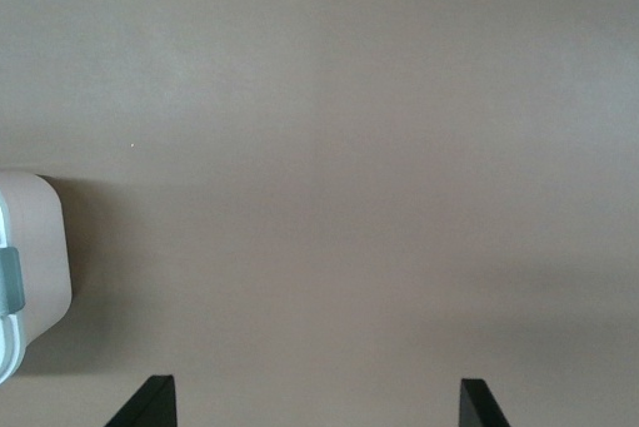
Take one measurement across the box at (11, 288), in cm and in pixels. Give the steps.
Actual size ≈ 21.4 cm
Endpoints: (11, 172), (11, 376)
Size in pixels = 376 − 172 = 204 px
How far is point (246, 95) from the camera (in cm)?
58.0
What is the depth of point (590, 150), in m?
0.588
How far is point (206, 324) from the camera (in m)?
0.625
